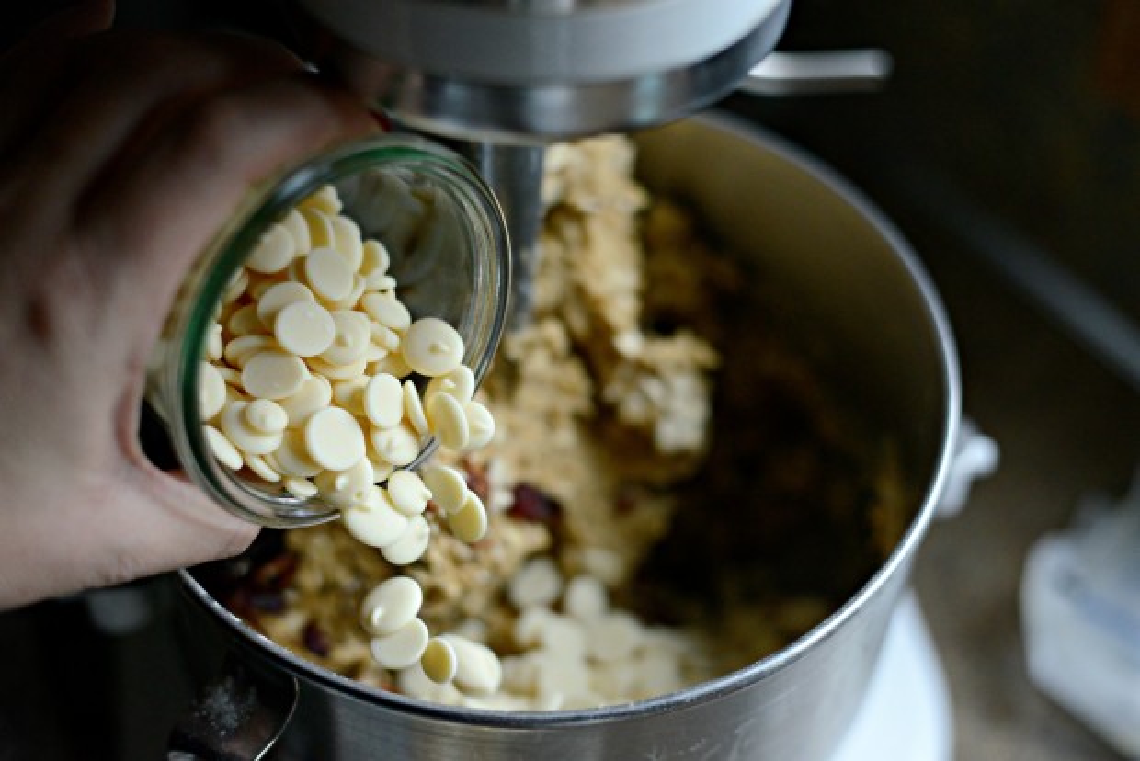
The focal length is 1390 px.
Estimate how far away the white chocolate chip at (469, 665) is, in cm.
52.2
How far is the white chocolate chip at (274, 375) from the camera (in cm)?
42.7
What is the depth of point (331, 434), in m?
0.431
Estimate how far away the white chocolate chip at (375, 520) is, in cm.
45.5
